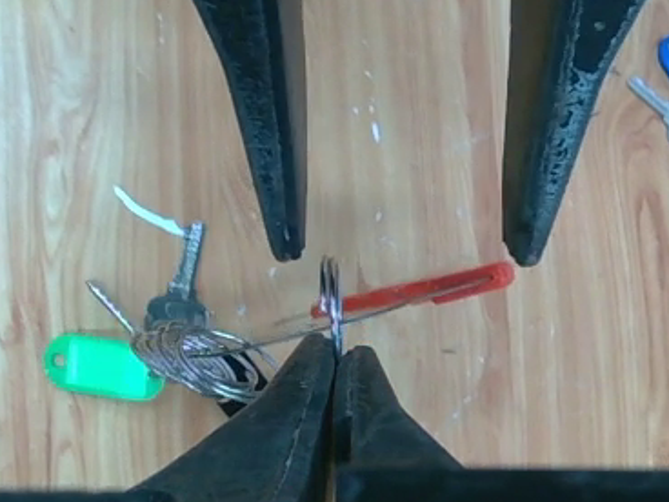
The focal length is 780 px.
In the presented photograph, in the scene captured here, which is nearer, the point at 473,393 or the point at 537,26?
the point at 537,26

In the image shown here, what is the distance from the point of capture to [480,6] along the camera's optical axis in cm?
37.6

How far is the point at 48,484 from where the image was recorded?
30.4 cm

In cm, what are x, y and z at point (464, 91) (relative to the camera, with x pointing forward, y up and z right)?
(37.0, 7.6, 6.2)

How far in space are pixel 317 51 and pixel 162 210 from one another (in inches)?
3.88

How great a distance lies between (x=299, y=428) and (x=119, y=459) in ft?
0.78

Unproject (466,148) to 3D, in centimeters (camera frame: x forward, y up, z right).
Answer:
(36.8, 4.8, 6.3)

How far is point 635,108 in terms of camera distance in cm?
39.8

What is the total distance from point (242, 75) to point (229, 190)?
0.734ft

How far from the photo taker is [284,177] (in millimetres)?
124

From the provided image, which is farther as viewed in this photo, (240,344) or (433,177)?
(433,177)

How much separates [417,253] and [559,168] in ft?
0.78

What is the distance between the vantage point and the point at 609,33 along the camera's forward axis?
0.10 meters

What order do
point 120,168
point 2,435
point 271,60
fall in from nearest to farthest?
point 271,60
point 2,435
point 120,168

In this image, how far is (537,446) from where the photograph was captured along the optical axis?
36.8 cm

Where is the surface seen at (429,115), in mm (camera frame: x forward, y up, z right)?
(363, 63, 45)

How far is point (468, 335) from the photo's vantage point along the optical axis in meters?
0.36

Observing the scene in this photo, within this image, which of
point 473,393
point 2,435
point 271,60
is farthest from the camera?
point 473,393

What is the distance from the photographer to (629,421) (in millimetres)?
384

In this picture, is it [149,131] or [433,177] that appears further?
[433,177]

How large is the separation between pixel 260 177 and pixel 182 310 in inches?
8.09

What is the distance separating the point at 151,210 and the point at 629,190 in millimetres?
237

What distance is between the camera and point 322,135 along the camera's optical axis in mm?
347
